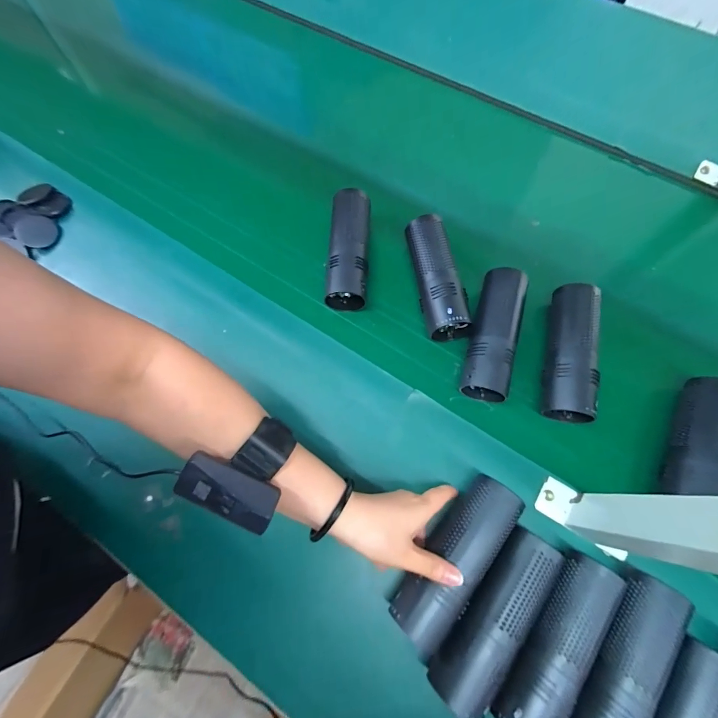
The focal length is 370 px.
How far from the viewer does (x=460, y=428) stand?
43.2 cm

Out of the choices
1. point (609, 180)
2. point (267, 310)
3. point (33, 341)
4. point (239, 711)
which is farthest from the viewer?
point (239, 711)

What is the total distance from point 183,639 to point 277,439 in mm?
971

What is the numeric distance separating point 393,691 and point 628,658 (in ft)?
0.70

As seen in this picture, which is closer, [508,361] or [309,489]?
[309,489]

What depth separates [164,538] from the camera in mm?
420

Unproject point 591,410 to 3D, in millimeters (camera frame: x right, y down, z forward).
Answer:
(251, 55, 396)

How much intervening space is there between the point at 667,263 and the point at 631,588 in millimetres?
526

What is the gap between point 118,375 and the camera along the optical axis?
0.846ft

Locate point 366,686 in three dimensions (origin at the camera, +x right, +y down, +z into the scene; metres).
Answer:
(0.007, 0.321, 0.360)

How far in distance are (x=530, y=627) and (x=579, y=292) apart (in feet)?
1.19

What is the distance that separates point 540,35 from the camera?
27.25 inches

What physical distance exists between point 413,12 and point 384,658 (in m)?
1.05

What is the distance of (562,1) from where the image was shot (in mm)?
697

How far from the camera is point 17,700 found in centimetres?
66.6

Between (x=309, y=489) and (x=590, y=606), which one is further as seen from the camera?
(x=590, y=606)

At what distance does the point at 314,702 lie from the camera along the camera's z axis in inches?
14.07

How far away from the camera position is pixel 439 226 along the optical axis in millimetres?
481

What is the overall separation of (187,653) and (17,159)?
3.649 ft

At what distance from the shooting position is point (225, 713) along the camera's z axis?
879 millimetres

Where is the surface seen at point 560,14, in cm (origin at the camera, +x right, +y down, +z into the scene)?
(38.0, -65.0, 69.3)

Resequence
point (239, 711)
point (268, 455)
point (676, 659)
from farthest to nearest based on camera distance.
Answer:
point (239, 711) → point (676, 659) → point (268, 455)
